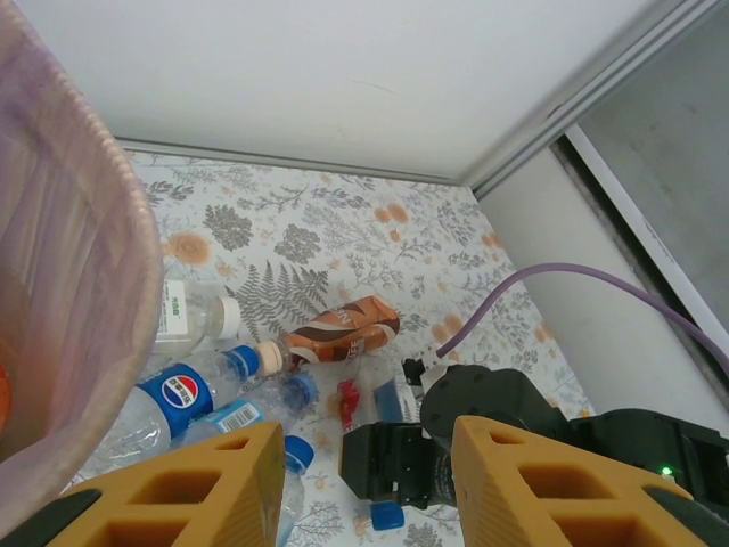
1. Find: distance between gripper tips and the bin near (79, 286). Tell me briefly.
The bin near (79, 286) is 10.8 centimetres away.
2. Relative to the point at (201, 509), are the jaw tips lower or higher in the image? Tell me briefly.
In the image, the jaw tips appear higher than the point at (201, 509).
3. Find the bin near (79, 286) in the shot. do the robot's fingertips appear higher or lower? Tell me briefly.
In the shot, the robot's fingertips appear lower than the bin near (79, 286).
